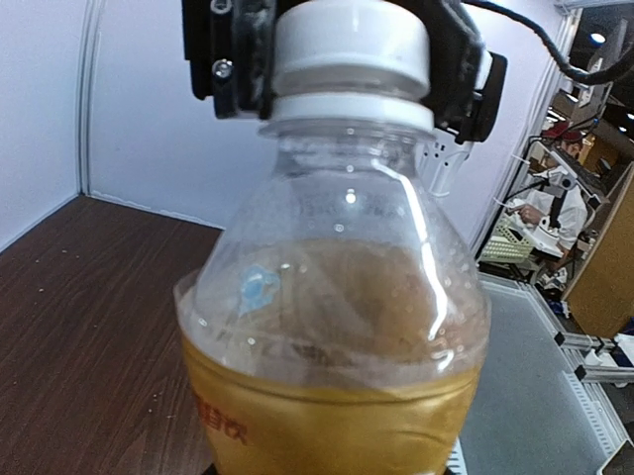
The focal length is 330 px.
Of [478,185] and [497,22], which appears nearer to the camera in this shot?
[497,22]

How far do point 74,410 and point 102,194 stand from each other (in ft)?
2.001

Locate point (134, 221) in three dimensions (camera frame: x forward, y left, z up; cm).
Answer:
(64.8, 41.9, 5.8)

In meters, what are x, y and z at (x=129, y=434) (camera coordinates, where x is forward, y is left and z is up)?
(0.288, 0.219, -0.209)

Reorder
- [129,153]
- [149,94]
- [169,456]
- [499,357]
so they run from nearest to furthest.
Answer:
[169,456], [499,357], [149,94], [129,153]

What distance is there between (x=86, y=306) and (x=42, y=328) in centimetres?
8.2

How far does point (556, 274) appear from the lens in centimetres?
278.4

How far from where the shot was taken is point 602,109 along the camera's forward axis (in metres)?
0.444

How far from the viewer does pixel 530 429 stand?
1.372 feet

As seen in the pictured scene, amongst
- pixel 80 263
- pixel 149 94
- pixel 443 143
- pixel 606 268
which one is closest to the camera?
pixel 443 143

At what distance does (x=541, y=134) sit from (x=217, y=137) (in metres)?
0.715

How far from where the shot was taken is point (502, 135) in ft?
2.094

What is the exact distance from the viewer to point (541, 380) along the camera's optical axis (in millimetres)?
527

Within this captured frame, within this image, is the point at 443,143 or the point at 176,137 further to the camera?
the point at 176,137

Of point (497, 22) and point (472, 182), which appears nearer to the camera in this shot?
point (497, 22)

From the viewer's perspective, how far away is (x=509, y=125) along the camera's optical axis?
626mm

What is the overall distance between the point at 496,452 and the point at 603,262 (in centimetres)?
273.1

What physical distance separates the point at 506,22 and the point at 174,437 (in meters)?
0.898

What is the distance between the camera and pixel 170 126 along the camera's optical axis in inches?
25.54

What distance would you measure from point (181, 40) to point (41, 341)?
614 millimetres

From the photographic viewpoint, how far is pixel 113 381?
1.100 ft

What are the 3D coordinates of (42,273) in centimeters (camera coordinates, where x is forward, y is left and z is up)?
(43.0, 48.8, -4.5)

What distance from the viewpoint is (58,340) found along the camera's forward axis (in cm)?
34.7
